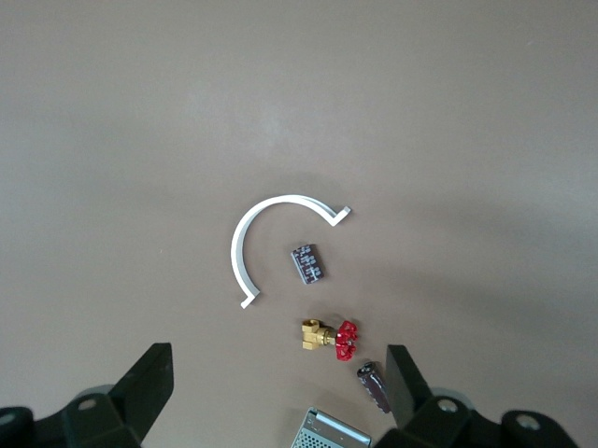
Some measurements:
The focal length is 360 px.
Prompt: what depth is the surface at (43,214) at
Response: about 0.583m

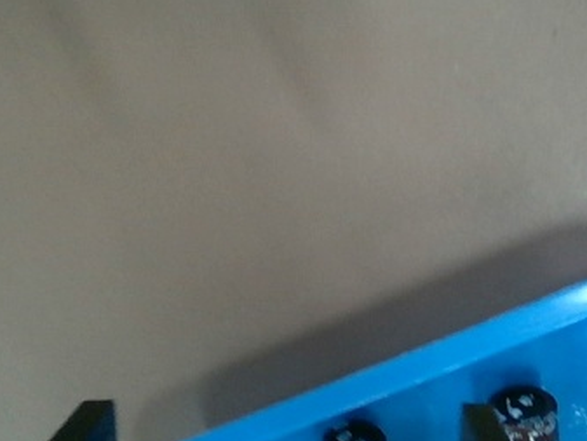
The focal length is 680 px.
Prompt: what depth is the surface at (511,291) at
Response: about 0.294m

